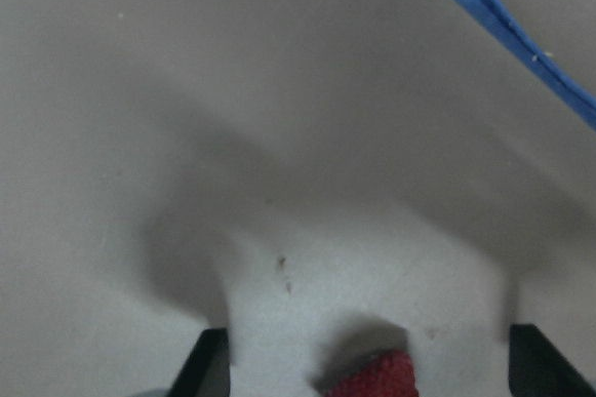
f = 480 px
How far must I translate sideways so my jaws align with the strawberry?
Right by 3mm
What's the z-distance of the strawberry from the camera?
Approximately 134mm
